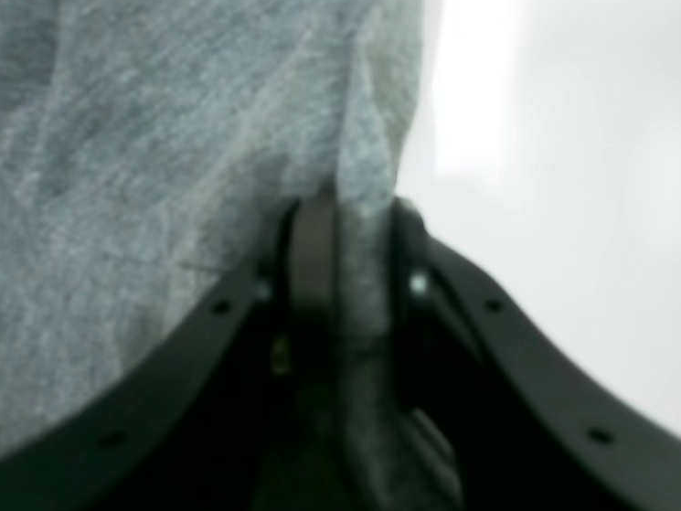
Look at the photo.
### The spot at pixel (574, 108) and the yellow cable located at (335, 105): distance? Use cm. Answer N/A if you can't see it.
N/A

